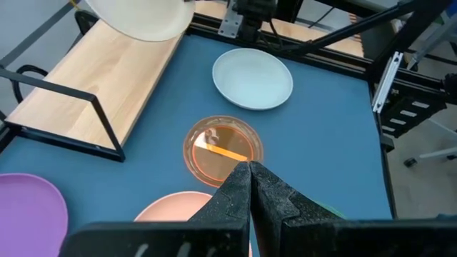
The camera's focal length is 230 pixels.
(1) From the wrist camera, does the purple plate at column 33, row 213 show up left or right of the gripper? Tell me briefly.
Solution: Looks like left.
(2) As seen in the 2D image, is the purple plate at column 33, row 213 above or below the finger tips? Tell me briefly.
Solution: In the 2D image, the purple plate at column 33, row 213 is below the finger tips.
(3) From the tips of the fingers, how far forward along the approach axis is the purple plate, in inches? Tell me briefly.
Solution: About 7.5in.
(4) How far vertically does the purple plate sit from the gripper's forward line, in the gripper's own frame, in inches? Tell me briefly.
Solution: Approximately 7.3in down.
